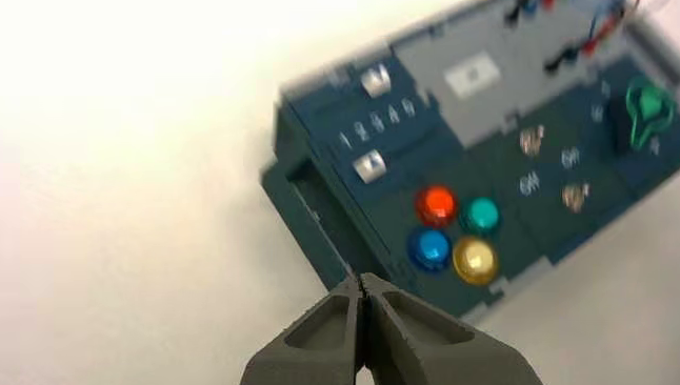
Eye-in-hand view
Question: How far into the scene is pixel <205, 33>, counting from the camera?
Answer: Depth: 18.2 inches.

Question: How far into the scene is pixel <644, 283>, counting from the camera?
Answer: Depth: 17.3 inches.

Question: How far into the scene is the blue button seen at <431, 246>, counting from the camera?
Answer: Depth: 12.4 inches.

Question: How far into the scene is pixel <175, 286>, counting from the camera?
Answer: Depth: 14.5 inches.

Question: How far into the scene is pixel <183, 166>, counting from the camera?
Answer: Depth: 16.0 inches.

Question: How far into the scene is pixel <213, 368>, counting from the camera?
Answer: Depth: 13.8 inches.

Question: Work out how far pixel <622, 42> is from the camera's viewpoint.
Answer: About 16.8 inches.

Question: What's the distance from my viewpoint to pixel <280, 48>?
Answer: Approximately 18.5 inches.

